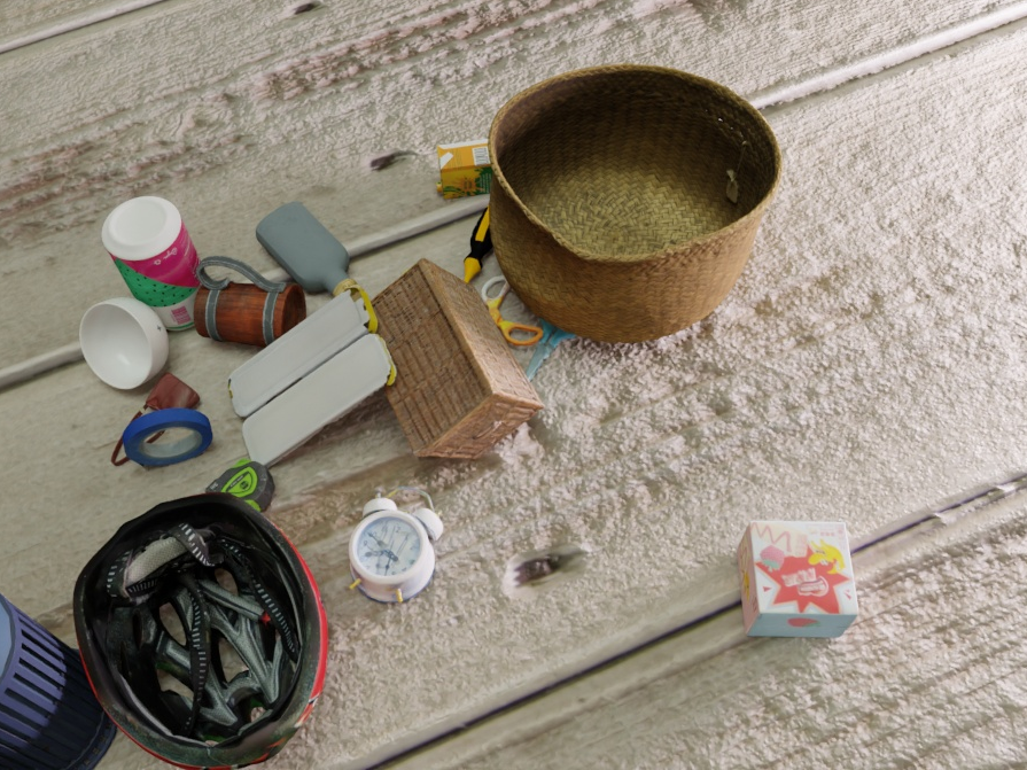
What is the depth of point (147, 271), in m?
1.176
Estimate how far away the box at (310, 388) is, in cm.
115.1
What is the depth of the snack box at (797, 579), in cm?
102.5
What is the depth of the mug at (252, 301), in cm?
122.0
